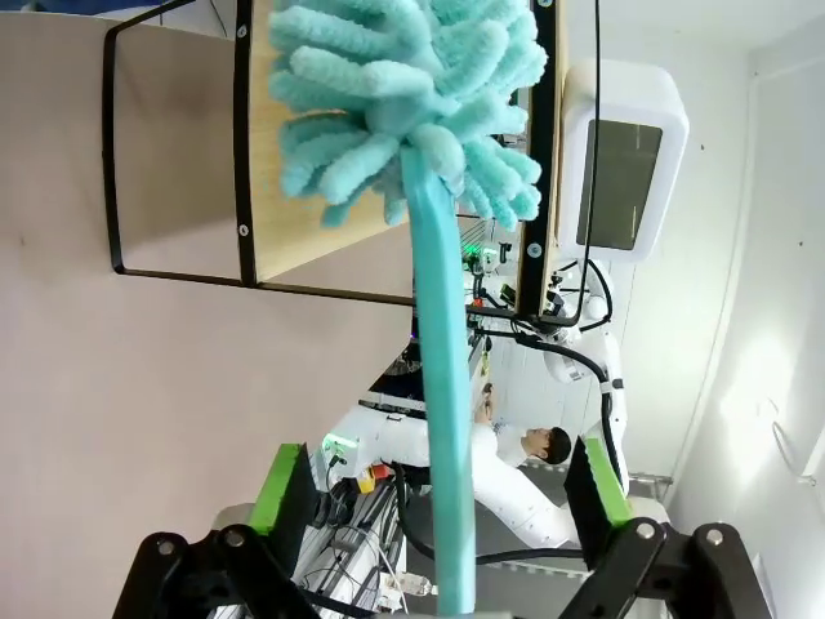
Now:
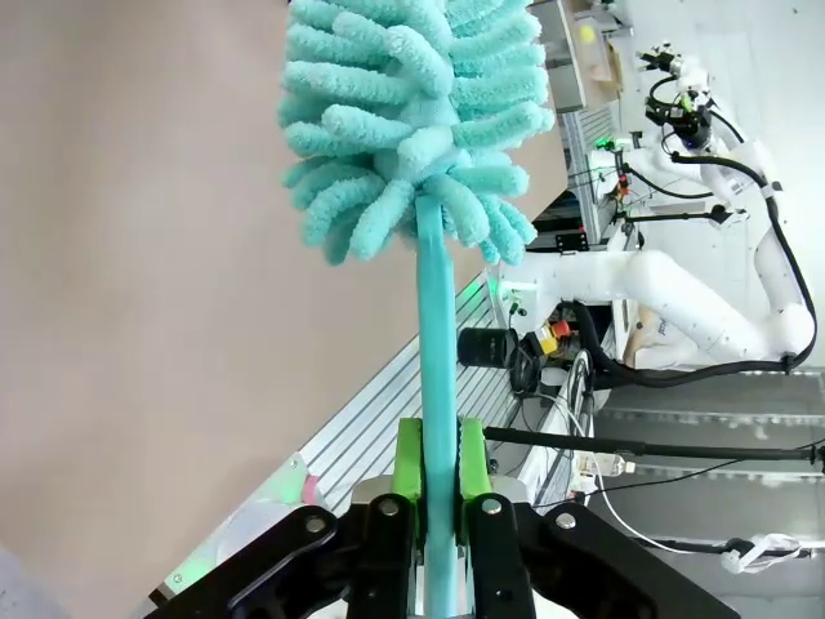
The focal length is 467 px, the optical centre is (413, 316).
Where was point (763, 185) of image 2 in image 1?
[604, 380]
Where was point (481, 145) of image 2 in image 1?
moved
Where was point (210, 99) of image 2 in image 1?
[30, 414]
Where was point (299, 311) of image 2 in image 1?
[118, 570]
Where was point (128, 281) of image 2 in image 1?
out of view
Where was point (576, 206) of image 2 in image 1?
hidden
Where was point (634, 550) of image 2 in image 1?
on the gripper
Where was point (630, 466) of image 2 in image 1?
[437, 589]
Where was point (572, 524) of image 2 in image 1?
on the gripper
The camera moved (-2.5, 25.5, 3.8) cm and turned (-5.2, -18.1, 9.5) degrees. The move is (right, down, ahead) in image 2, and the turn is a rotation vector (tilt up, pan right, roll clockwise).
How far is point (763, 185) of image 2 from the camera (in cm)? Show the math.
Same point in image 1: (604, 380)
Lens distortion: too large to triangulate
Depth by eye: about 80.2 cm
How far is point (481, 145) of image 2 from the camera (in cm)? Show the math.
Same point in image 1: it moved, so can't triangulate
Depth by eye: about 11.8 cm
